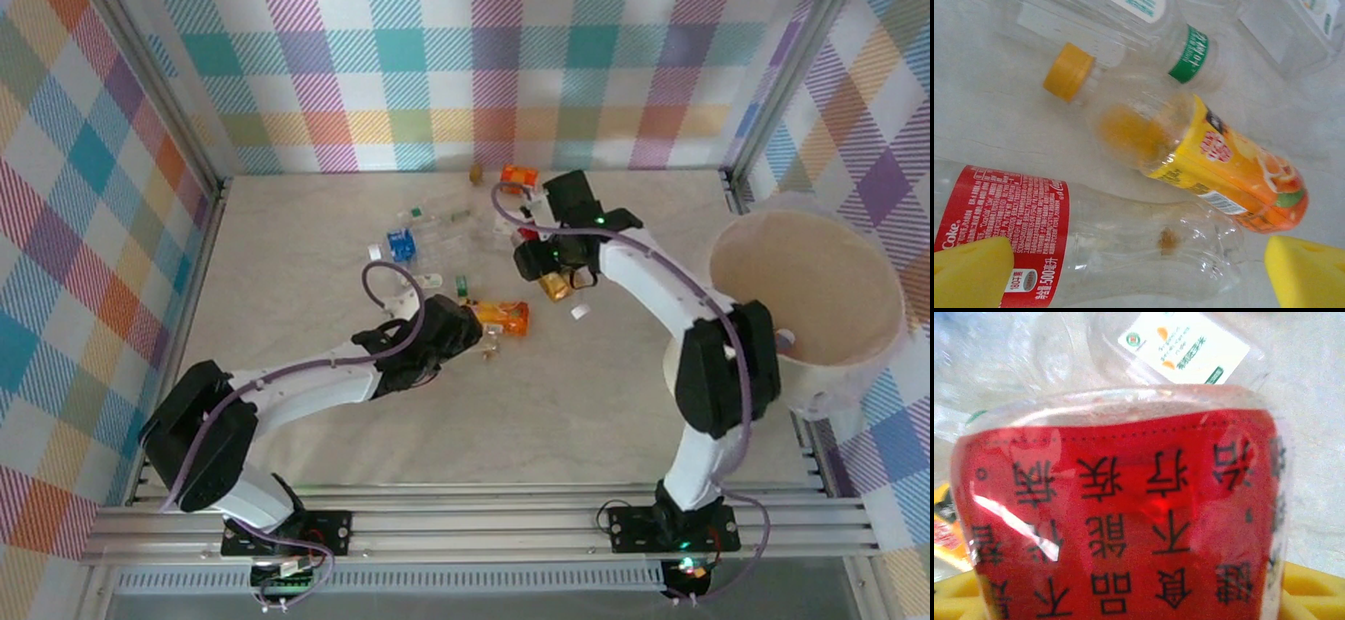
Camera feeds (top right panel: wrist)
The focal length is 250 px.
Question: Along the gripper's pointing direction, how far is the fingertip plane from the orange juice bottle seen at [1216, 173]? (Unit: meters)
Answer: Estimated 0.070 m.

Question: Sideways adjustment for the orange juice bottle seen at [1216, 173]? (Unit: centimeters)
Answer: Roughly 5.1 cm to the right.

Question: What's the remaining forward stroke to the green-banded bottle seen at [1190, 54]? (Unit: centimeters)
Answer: Looks like 11.6 cm.

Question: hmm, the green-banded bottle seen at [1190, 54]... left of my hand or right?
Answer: Pretty sure it's right.

